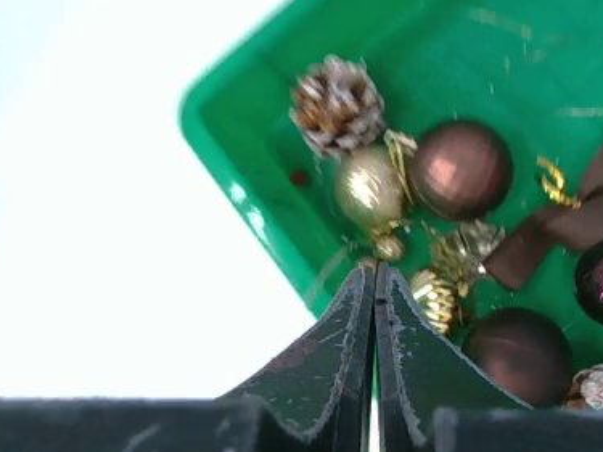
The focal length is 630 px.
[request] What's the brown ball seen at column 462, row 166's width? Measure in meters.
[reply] 0.044 meters
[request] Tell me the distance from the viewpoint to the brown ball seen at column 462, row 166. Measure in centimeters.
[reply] 26.7 centimeters
